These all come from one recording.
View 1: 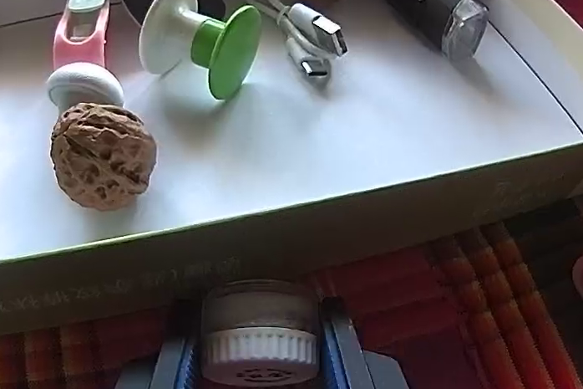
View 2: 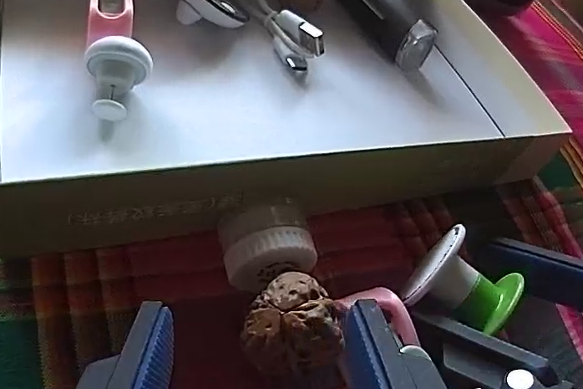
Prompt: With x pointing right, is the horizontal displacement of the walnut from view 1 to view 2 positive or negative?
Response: positive

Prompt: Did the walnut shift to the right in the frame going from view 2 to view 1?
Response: no

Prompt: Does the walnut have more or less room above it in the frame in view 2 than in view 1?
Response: more

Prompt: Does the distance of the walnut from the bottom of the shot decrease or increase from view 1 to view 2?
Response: decrease

